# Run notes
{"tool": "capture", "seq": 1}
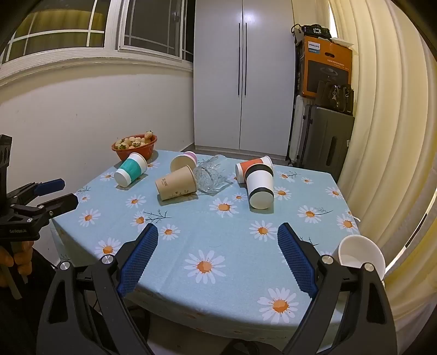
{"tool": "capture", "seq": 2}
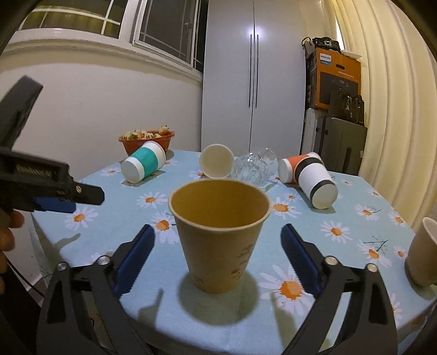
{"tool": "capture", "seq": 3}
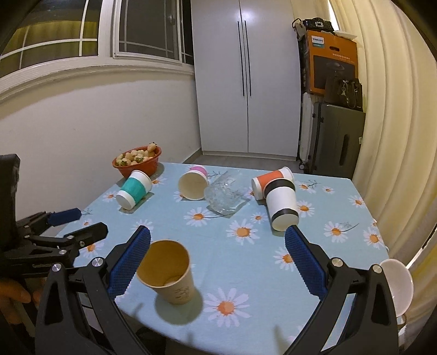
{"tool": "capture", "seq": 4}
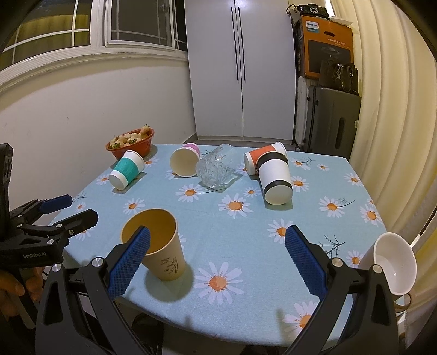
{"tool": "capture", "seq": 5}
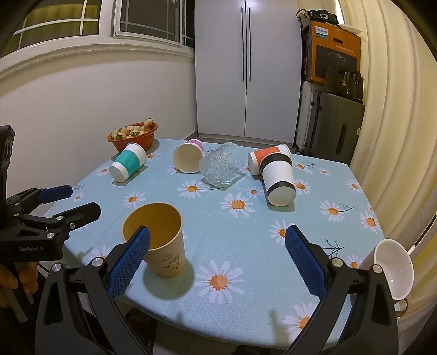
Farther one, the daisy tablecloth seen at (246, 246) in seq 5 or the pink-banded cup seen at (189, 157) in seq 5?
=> pink-banded cup
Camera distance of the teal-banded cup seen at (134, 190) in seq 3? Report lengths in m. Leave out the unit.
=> 0.389
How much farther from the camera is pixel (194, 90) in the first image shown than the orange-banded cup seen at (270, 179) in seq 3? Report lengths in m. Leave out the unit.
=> 1.185
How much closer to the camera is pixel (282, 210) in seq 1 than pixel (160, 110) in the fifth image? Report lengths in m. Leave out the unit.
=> 0.768
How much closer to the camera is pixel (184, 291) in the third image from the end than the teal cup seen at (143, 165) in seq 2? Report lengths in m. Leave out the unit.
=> 0.151
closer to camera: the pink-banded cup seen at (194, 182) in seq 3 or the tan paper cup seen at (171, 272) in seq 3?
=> tan paper cup
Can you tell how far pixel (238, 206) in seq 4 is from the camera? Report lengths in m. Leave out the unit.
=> 0.316
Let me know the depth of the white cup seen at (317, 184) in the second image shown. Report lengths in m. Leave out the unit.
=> 0.248
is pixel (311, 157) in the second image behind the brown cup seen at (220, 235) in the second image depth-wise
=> Yes
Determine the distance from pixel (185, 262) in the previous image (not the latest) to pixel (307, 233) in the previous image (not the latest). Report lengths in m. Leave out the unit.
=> 0.201
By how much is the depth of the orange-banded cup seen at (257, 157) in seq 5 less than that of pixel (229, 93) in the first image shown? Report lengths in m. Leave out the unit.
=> 1.118
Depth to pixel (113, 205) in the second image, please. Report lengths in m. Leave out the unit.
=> 0.246
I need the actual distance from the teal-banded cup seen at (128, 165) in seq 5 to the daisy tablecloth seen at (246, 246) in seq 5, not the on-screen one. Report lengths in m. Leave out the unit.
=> 0.324
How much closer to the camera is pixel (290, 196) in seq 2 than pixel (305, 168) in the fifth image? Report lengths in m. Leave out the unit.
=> 0.118
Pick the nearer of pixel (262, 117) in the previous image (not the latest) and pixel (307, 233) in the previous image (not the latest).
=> pixel (307, 233) in the previous image (not the latest)
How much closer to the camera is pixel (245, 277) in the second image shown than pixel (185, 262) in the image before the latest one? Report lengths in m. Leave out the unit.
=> 0.082
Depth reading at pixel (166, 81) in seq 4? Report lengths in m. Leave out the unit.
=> 1.146
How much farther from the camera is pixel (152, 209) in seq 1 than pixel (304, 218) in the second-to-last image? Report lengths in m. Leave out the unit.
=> 0.091
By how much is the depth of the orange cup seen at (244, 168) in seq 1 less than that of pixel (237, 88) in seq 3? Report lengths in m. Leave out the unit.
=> 0.958
